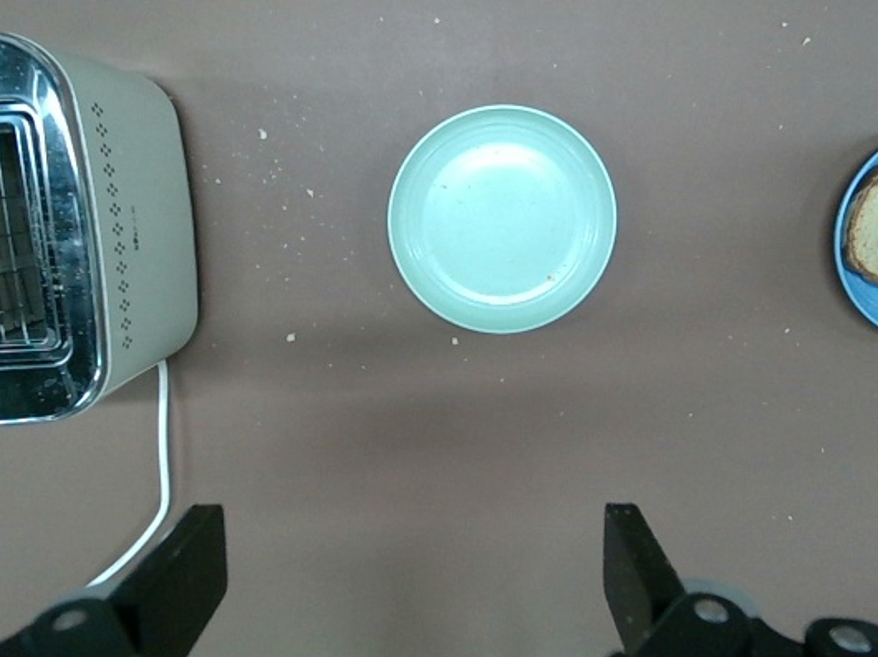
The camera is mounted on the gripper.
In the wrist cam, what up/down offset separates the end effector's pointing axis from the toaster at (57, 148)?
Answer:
120 millimeters up
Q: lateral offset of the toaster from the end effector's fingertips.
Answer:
235 millimeters left
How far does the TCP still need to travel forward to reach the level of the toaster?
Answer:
approximately 235 millimeters
